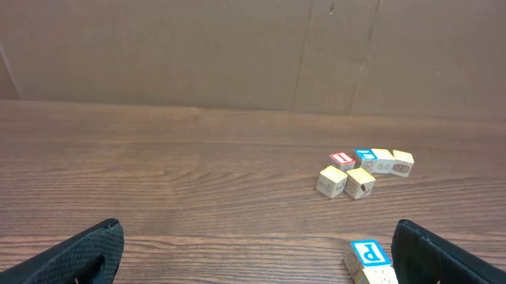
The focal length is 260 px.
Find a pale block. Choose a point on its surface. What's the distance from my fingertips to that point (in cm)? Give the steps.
Where the fingertips would meet: at (251, 233), depth ≈ 9.5 cm
Pale block: at (360, 181), depth ≈ 35.4 cm
Forward = object depth − fingertip depth = 35.4 − 9.5 = 25.9 cm
Right of the fingertips ≈ 14.8 cm
Down from the fingertips ≈ 1.9 cm
Distance = √(forward² + right² + down²) = √(25.9² + 14.8² + 1.9²) = 29.9 cm
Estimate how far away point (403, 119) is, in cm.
62.5
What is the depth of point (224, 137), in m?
0.485
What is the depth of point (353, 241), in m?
0.263
